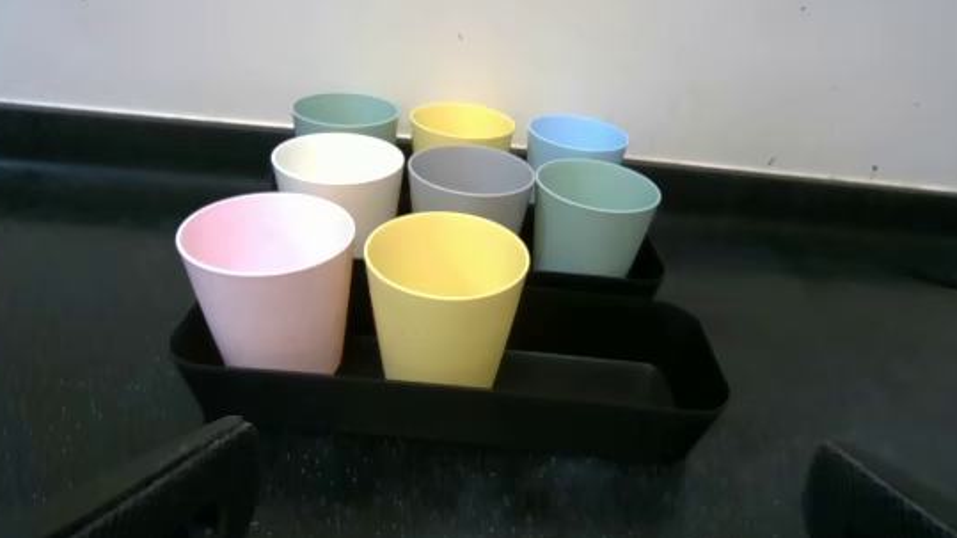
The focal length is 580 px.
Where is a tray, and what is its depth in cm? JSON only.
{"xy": [691, 393], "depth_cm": 30.4}
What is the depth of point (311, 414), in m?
0.266
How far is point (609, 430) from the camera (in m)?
0.263
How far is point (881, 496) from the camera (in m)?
0.071
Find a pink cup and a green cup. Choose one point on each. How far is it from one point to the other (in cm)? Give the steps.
Pink cup: at (267, 277), depth ≈ 22.9 cm
Green cup: at (595, 215), depth ≈ 31.6 cm
Difference in the image plane ≈ 14.9 cm
Depth difference = 31.6 − 22.9 = 8.7 cm
Total distance = √(difference in the image plane² + depth difference²) = √(14.9² + 8.7²) = 17.3 cm
